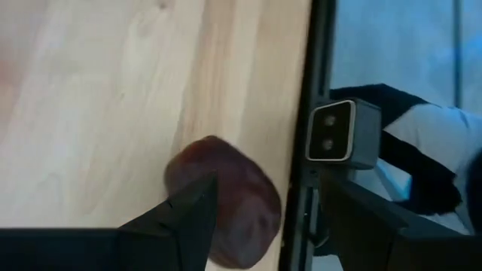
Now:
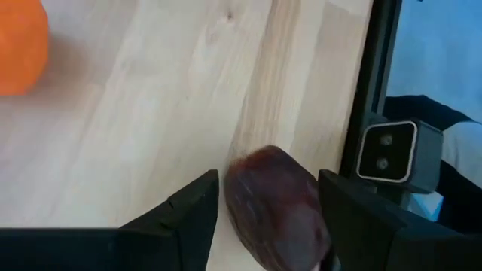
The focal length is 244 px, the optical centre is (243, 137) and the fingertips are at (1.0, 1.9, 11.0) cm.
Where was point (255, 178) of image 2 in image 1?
[195, 170]
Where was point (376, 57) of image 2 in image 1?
[318, 46]
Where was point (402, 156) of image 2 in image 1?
[343, 134]
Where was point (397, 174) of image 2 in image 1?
[340, 152]
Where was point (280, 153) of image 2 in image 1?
[220, 143]
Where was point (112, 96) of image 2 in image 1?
[32, 98]
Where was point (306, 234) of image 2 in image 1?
[251, 221]
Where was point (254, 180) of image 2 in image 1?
[192, 172]
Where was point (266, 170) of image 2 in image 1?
[206, 161]
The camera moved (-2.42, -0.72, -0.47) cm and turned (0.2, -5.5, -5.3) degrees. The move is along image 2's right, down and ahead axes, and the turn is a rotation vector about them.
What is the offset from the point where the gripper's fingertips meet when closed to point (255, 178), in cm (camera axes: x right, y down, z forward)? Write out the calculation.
In image 1: (195, 170)
Lens distortion: small
With the camera's turn undone = (195, 170) rotated by (-0.2, 5.5, 5.3) degrees = (216, 167)
Disparity in x = 216 − 255 = -39 px
Pixels from centre = 216 − 243 = -27 px
Depth = (focal length × move right − pixels from centre × move ahead) / disparity = (244 × (-2.42) − (-27) × (-0.47)) / (-39) = (-590.48 − 12.69) / (-39) = -603.17 / (-39) = 15.5 cm
Right of the camera = (x − centre x) × depth / focal length = (255 − 243) × 15.5 / 244 = 0.8 cm
Down from the camera = (y − centre y) × depth / focal length = (178 − 137) × 15.5 / 244 = 2.6 cm
Offset = (right, down, depth) − fingertips = (0.8, 2.6, 15.5) − (1.0, 1.9, 11.0) = (-0.2, 0.7, 4.5) cm
Between the fingers? no
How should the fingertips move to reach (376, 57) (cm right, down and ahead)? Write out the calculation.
In image 1: (318, 46)
Lens distortion: small
With the camera's turn undone = (318, 46) rotated by (-0.2, 5.5, 5.3) degrees = (353, 52)
Disparity in x = 353 − 376 = -23 px
Pixels from centre = 353 − 243 = 110 px
Depth = (focal length × move right − pixels from centre × move ahead) / disparity = (244 × (-2.42) − 110 × (-0.47)) / (-23) = (-590.48 − (-51.7)) / (-23) = -538.78 / (-23) = 23.4 cm
Right of the camera ≈ 12.9 cm
Down from the camera ≈ -7.8 cm
Offset = (right, down, depth) − fingertips = (12.9, -7.8, 23.4) − (1.0, 1.9, 11.0) = (11.9, -9.7, 12.4) cm
Between the fingers? no
